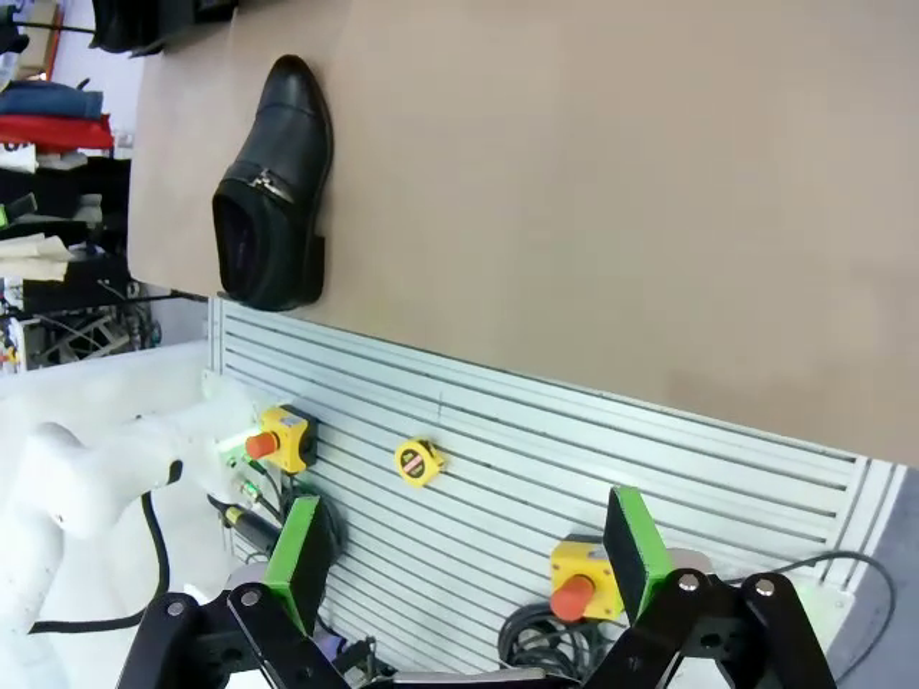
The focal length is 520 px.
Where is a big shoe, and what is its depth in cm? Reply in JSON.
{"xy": [269, 193], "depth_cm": 44.8}
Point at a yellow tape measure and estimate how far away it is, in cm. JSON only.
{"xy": [420, 462], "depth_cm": 64.8}
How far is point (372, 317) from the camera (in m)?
0.497
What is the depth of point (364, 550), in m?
0.771
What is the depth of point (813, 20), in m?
0.249
